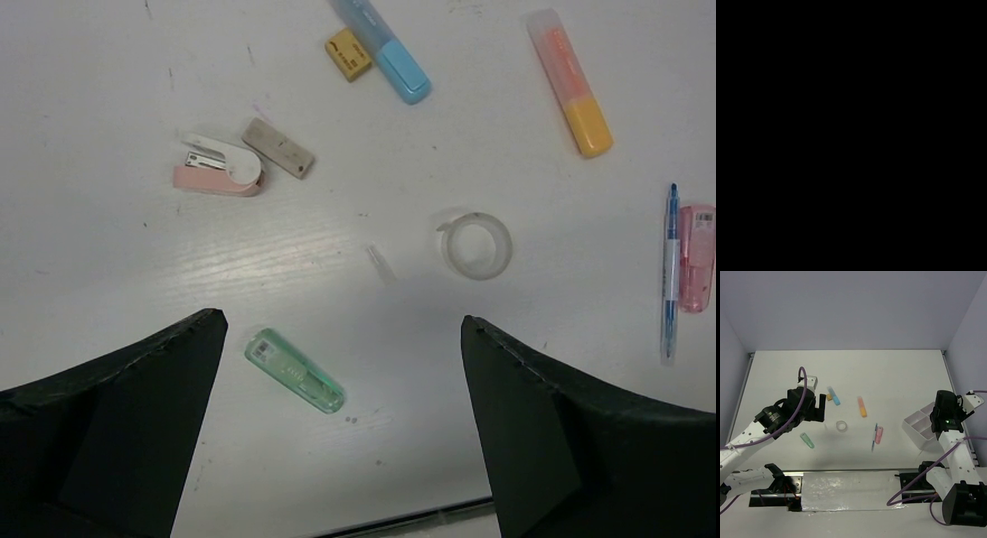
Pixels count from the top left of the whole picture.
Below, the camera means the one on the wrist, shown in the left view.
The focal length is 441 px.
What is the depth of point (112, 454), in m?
0.084
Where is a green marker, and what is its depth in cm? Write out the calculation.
Location: (297, 373)
Opposite edges: (253, 338), (340, 409)
Size in the image = sqrt((340 - 253)^2 + (409 - 338)^2) = 112 px
True size: about 8.5 cm
Distance = focal length * true size / size in the image = 441 * 8.5 / 112 = 33.5 cm
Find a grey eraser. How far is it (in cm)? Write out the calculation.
Location: (278, 150)
Opposite edges: (246, 126), (309, 169)
Size in the image = sqrt((309 - 246)^2 + (169 - 126)^2) = 76 px
True size: about 5.6 cm
Distance = focal length * true size / size in the image = 441 * 5.6 / 76 = 32.5 cm
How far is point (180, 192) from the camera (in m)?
0.340
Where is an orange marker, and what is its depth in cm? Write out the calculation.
Location: (571, 82)
Opposite edges: (554, 89), (584, 75)
Size in the image = sqrt((584 - 554)^2 + (89 - 75)^2) = 33 px
True size: about 2.4 cm
Distance = focal length * true size / size in the image = 441 * 2.4 / 33 = 32.1 cm
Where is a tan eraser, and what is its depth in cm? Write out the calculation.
Location: (349, 54)
Opposite edges: (334, 34), (362, 73)
Size in the image = sqrt((362 - 334)^2 + (73 - 34)^2) = 48 px
True size: about 3.6 cm
Distance = focal length * true size / size in the image = 441 * 3.6 / 48 = 33.1 cm
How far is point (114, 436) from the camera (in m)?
0.085
